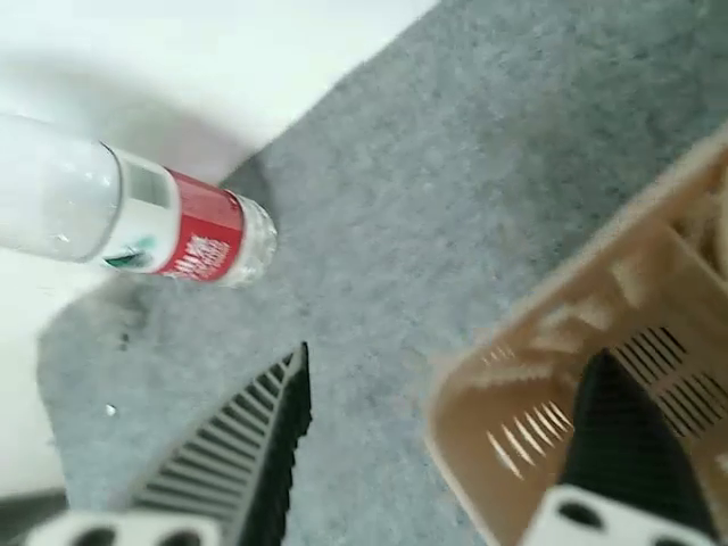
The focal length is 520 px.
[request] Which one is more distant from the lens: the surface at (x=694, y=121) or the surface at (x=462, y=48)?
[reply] the surface at (x=462, y=48)
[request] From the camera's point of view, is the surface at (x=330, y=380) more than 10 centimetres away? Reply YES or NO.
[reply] YES
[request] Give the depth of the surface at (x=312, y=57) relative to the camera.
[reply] about 29.9 centimetres
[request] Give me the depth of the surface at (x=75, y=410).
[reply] about 34.7 centimetres
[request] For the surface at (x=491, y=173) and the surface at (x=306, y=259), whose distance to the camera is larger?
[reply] the surface at (x=306, y=259)
